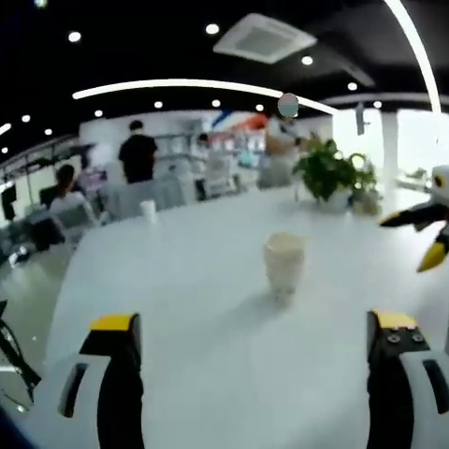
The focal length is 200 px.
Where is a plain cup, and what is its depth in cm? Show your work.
Location: (289, 253)
Endpoints: (266, 267), (302, 267)
Apparent size = 302 - 266 = 36 px
True size ~ 5.9 cm
Depth = focal length * true size / apparent size = 200 * 5.9 / 36 = 32.8 cm
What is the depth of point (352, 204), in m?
0.869
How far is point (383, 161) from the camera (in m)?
4.101
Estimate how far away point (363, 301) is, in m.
0.313
